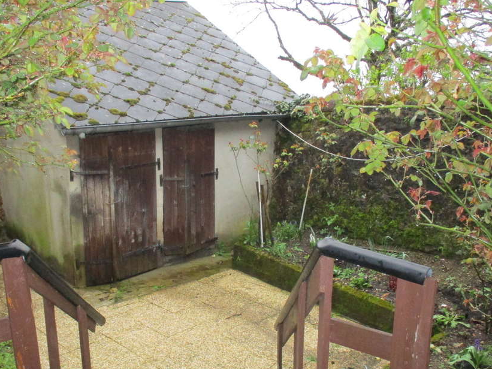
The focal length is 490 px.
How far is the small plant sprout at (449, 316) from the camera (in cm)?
433.6
